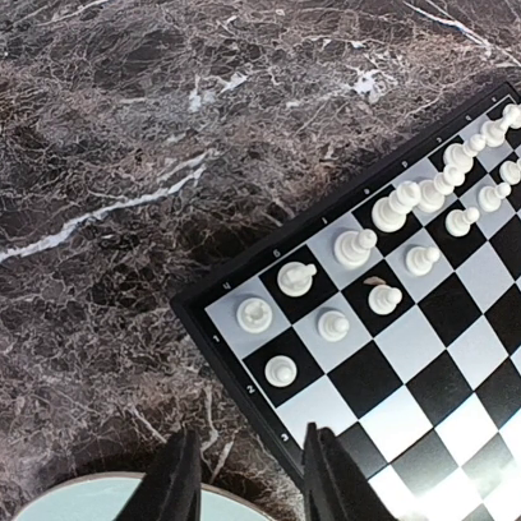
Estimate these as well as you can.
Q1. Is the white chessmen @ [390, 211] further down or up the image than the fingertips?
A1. up

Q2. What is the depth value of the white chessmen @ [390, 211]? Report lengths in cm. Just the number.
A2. 23.2

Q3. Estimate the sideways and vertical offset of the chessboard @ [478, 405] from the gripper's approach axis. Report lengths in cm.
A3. 13.2 right, 9.7 down

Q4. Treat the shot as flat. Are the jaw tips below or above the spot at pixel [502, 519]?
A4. above

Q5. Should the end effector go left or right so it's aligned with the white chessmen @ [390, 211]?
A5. right

